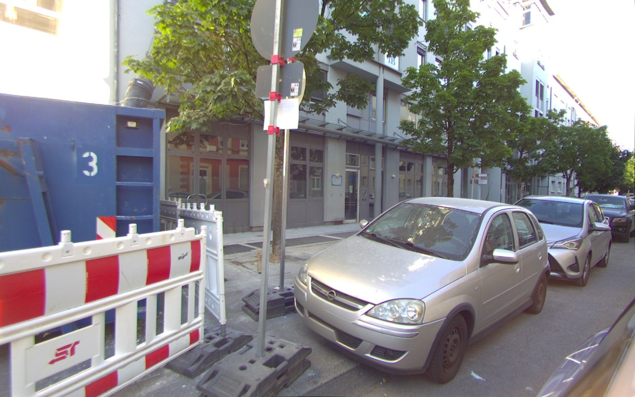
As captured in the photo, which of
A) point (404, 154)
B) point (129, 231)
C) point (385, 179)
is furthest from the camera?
point (404, 154)

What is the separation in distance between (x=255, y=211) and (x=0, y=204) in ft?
27.0

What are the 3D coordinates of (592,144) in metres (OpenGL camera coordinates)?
(21.08, 3.68, -24.75)

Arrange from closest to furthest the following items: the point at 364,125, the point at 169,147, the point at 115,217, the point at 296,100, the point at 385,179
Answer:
the point at 296,100 < the point at 115,217 < the point at 169,147 < the point at 364,125 < the point at 385,179

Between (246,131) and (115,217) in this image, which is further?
(246,131)

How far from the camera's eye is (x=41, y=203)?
102 inches

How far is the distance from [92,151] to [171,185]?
6482 mm

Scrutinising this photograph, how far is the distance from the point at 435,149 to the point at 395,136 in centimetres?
454

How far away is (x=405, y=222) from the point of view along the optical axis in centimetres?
379

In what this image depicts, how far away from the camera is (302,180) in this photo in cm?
1241

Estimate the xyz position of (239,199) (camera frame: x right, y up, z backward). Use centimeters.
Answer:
(-236, -14, -1051)

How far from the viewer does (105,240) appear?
2.91 meters

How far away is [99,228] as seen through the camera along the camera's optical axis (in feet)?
9.50

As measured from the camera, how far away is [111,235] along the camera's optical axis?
2.93m

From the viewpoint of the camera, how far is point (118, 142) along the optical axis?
10.00ft

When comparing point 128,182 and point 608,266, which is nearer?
point 128,182

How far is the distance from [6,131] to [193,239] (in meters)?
6.50

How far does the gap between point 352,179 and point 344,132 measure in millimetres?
2968

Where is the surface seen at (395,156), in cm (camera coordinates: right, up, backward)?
(404, 180, -1614)

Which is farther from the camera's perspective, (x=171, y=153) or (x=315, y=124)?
(x=315, y=124)

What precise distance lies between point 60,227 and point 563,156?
1222 inches

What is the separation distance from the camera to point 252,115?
575 cm

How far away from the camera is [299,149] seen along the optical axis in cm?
1441
